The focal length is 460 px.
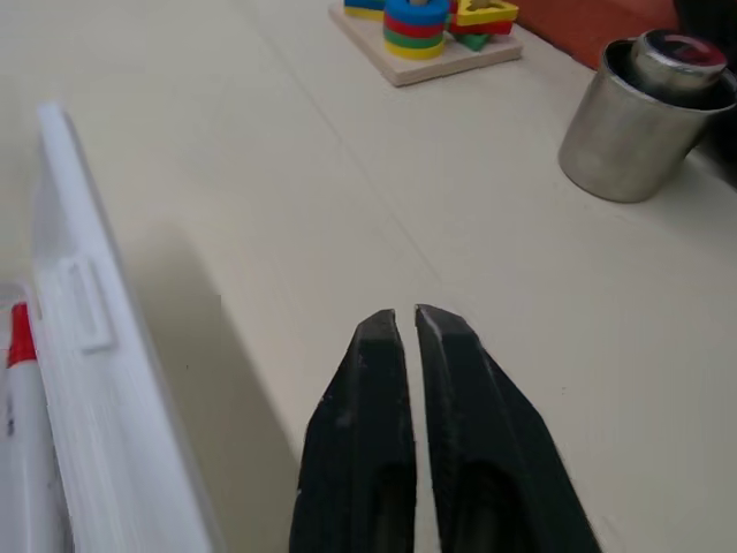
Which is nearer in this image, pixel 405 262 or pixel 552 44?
pixel 405 262

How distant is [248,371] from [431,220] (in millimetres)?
142

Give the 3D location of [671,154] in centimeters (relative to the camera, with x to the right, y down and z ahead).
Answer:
(19.1, -7.5, 27.8)

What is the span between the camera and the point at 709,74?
25.3 cm

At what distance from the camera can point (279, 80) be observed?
357 mm

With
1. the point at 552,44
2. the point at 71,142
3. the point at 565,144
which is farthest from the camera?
the point at 552,44

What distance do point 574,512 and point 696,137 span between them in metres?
0.30

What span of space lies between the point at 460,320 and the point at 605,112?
255mm

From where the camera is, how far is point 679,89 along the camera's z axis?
0.841 feet

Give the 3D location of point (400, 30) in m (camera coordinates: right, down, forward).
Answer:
(0.030, -0.196, 0.361)

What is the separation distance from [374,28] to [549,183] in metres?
0.21

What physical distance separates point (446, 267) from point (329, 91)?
0.18 m

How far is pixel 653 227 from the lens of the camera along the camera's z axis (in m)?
0.30

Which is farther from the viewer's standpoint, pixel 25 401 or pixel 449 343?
pixel 25 401

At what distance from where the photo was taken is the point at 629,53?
28.2 cm

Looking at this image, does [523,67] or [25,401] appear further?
[523,67]

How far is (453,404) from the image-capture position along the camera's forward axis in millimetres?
66

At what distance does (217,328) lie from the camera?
0.22m

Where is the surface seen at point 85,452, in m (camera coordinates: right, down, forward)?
(-0.091, 0.058, 0.148)

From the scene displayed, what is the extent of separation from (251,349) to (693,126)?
10.91 inches

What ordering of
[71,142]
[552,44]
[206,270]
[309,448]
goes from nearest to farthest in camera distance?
[309,448] < [71,142] < [206,270] < [552,44]

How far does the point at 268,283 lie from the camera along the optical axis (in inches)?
9.36

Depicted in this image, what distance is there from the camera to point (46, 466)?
171 millimetres
